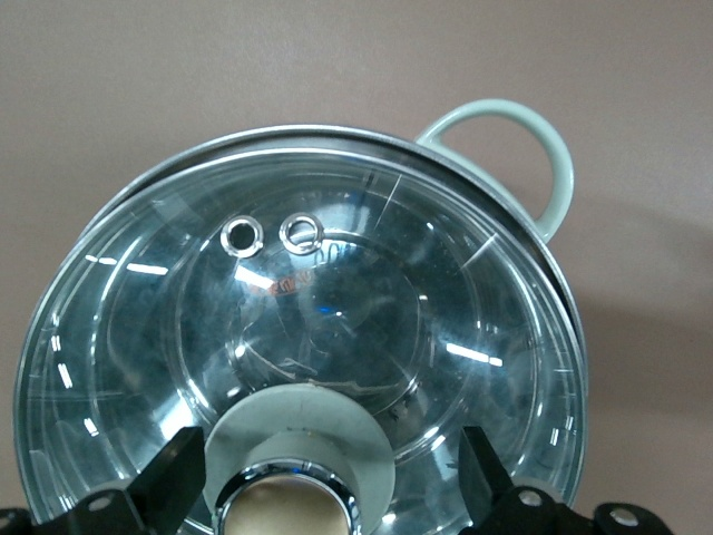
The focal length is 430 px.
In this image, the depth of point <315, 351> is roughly 0.190 metres.
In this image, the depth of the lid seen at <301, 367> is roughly 0.190 metres.
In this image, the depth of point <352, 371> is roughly 0.194 metres.
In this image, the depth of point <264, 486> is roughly 0.129 metres.
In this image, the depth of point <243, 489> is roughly 0.129 metres.
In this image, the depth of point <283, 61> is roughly 0.276 metres.
